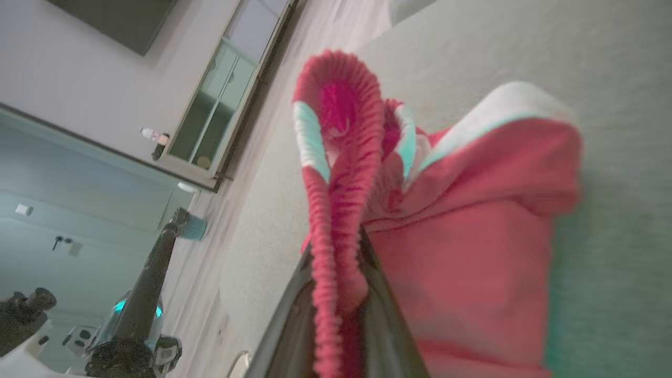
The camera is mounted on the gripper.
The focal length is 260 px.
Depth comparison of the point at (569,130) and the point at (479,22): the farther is the point at (479,22).
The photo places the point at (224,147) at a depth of 212.8 centimetres.
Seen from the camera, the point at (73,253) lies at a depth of 241.5 centimetres.
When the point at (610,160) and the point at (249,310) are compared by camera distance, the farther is the point at (249,310).
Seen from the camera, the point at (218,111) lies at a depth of 208.7 centimetres.
